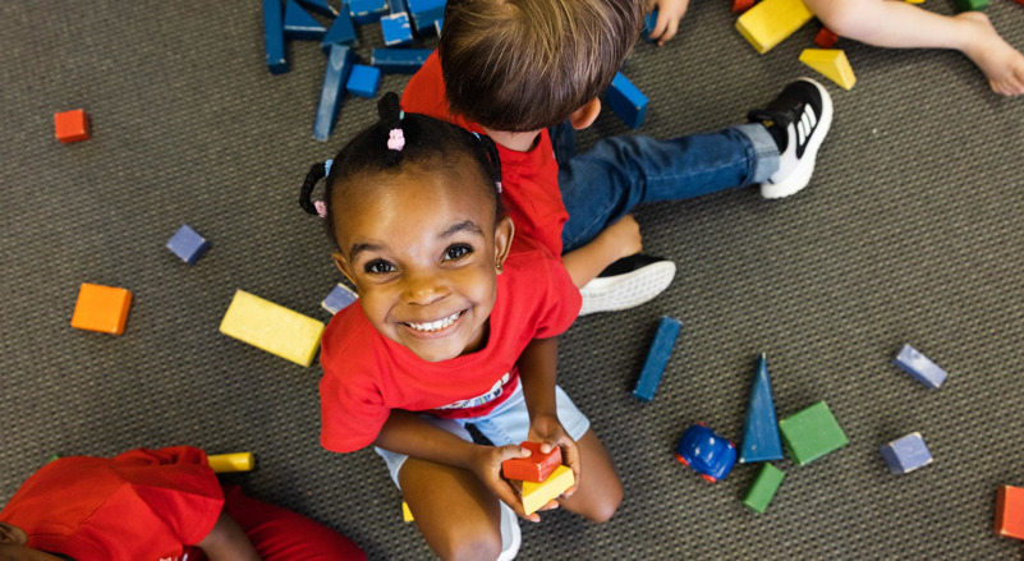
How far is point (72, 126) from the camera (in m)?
1.169
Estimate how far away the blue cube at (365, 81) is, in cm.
116.7
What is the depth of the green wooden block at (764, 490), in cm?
102.9
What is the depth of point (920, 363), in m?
1.058
